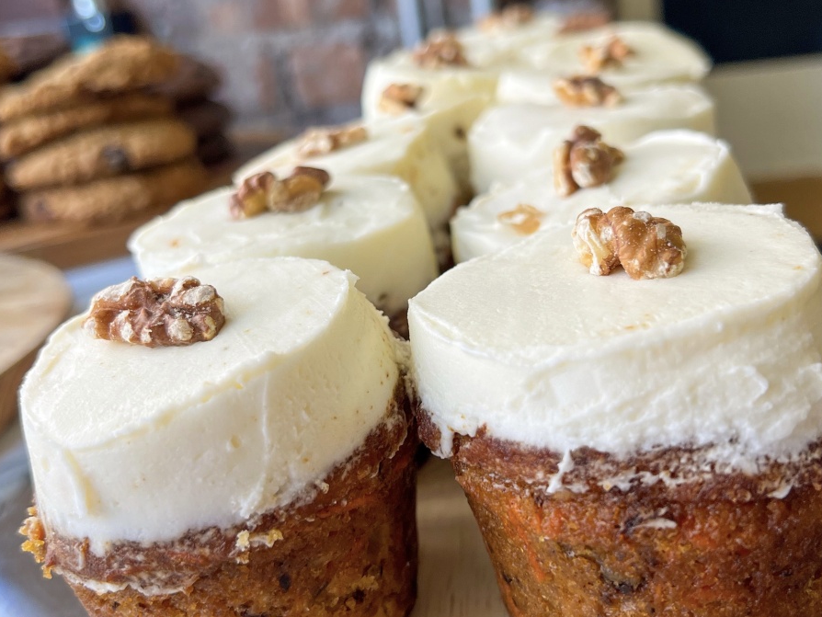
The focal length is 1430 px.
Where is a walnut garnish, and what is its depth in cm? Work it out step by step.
Location: (156, 312)
Edge pixels: (86, 314), (223, 310)
Apparent size = sqrt((223 - 86)**2 + (314 - 310)**2) = 137 px
True size ~ 2.4 cm
Distance = focal length * true size / apparent size = 1430 * 2.4 / 137 = 25.1 cm
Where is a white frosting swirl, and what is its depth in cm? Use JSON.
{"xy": [646, 346], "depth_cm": 23.2}
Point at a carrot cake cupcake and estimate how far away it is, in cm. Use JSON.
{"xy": [227, 476], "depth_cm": 24.3}
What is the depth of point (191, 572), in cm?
24.7
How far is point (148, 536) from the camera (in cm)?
24.5
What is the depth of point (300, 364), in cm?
24.5
